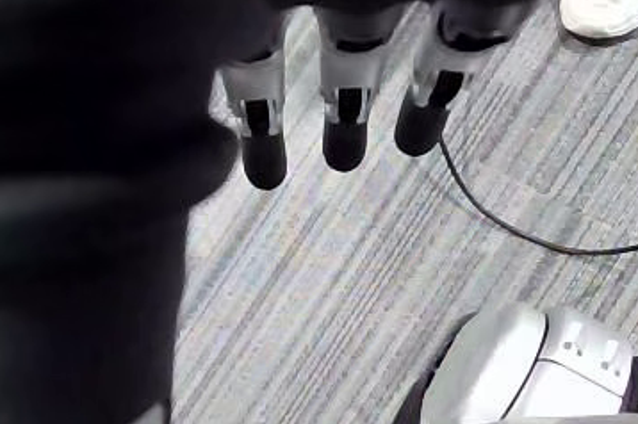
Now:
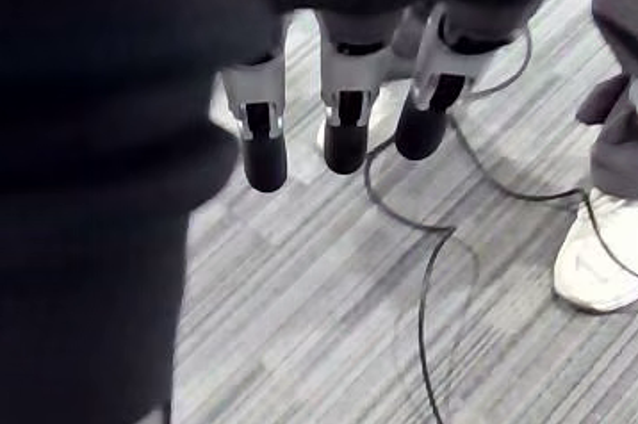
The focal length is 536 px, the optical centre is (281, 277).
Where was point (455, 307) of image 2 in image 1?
hidden
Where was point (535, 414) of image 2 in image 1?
[556, 158]
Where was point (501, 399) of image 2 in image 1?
[520, 152]
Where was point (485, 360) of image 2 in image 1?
[500, 118]
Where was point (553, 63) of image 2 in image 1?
out of view
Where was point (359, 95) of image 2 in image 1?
on the gripper
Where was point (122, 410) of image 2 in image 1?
on the gripper
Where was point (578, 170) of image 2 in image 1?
out of view
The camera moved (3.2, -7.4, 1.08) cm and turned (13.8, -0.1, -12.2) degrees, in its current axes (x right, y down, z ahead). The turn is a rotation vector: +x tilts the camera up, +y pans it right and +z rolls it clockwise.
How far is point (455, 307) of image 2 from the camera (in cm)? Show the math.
Same point in image 1: hidden, so can't triangulate
Estimated depth ~ 68.3 cm
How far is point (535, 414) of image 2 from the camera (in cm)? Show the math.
Same point in image 1: (556, 158)
Lens distortion: small
Without the rotation = (556, 158) rotated by (-13.8, 0.1, 12.2) degrees = (559, 348)
Parallax in y = 348 - 414 = -66 px
Pixels from centre = 348 - 277 = 71 px
Depth = (focal length * move down - pixels from centre * move ahead) / parallax = (536 * (-7.4) - 71 * 1.08) / (-66) = (-3966.4 - 76.68) / (-66) = -4043.08 / (-66) = 61.3 cm
